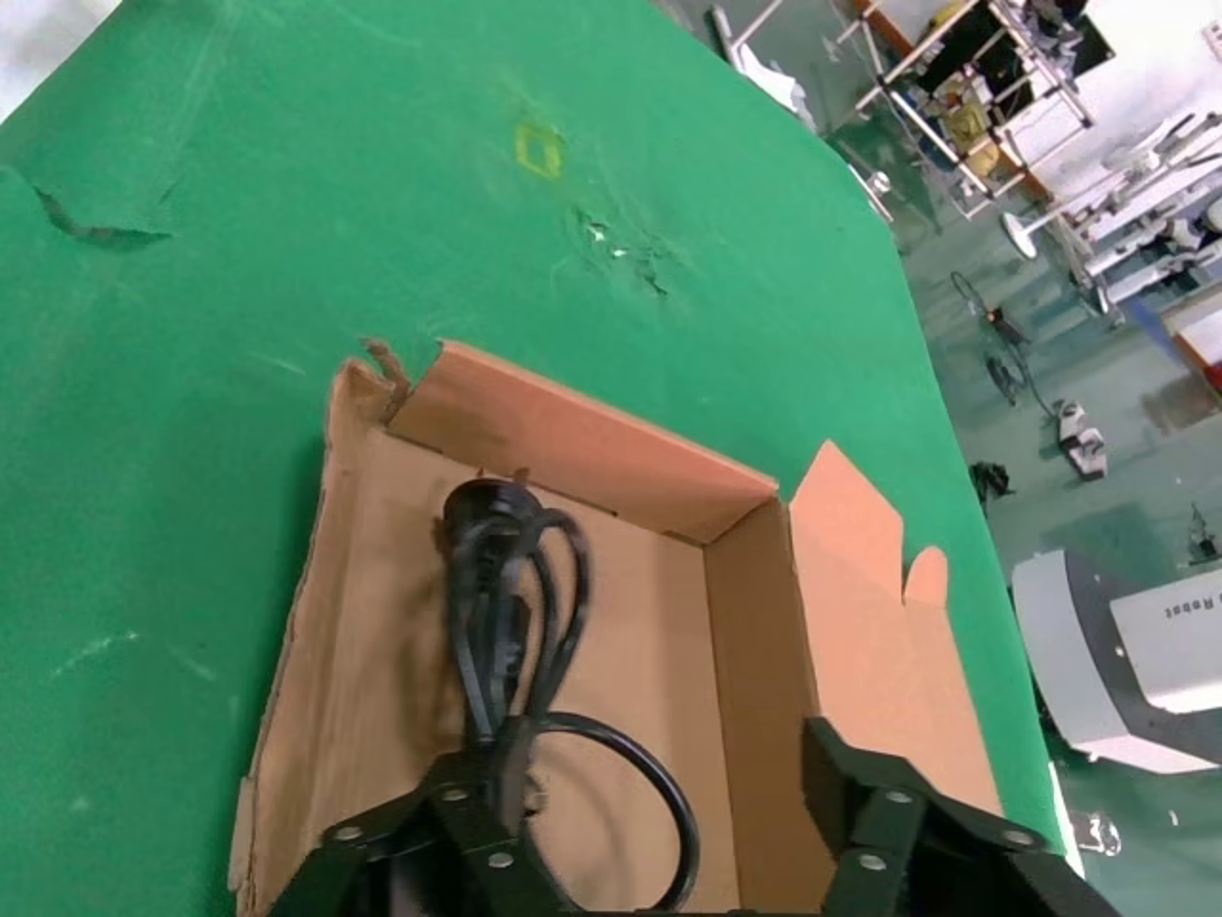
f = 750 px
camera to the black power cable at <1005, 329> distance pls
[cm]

Somewhere near 372.3 cm.

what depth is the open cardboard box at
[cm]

35.5 cm.

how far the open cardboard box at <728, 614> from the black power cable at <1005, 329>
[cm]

Close to 393.7 cm.

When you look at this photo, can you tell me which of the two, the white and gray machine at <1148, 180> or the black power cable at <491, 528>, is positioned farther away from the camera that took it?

The white and gray machine is further away.

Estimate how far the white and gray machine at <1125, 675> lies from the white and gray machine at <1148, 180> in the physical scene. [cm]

About 411.1 cm.

